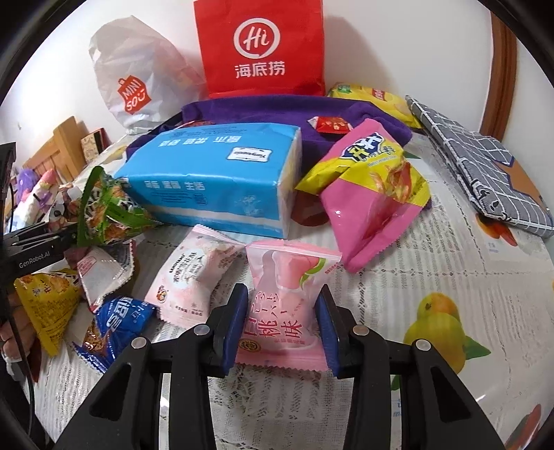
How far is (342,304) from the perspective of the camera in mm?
121

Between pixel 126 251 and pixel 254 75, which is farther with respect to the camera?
pixel 254 75

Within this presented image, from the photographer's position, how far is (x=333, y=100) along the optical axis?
0.992ft

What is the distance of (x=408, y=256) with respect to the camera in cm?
13.9

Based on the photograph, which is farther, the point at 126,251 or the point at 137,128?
the point at 137,128

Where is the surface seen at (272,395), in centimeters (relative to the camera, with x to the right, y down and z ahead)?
(-0.4, 8.1, 8.6)

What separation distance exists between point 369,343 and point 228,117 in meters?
0.386

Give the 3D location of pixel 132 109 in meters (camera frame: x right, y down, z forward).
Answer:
(-0.331, -0.281, 0.324)

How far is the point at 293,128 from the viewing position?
157mm

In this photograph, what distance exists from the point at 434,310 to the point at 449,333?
0.021 metres

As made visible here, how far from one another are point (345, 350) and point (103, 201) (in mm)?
178

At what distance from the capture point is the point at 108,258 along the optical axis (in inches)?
4.58

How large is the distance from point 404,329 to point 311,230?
98 mm

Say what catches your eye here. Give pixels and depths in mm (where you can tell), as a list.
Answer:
- pink peach-flavour packet [286,305]: 99 mm
- pink-and-yellow bag [371,194]: 121 mm
- red Haidilao bag [260,48]
- blue packet [114,325]: 90 mm
- grey checked pouch [478,170]
- white Miniso bag [139,76]

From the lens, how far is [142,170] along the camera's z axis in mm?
134

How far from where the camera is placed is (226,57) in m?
0.277

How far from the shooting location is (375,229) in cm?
13.4

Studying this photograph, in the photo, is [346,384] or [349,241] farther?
[349,241]
